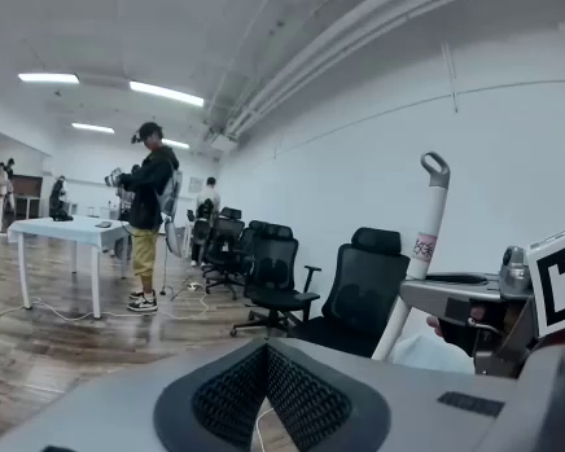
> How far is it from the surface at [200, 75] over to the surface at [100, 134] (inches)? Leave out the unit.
163.6
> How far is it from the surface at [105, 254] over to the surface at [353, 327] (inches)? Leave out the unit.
160.2
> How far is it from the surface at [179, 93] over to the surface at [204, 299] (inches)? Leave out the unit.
123.8
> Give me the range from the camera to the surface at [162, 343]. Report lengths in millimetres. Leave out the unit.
1168
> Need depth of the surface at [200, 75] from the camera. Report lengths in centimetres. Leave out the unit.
294.7
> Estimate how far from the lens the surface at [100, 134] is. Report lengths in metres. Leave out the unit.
4.251
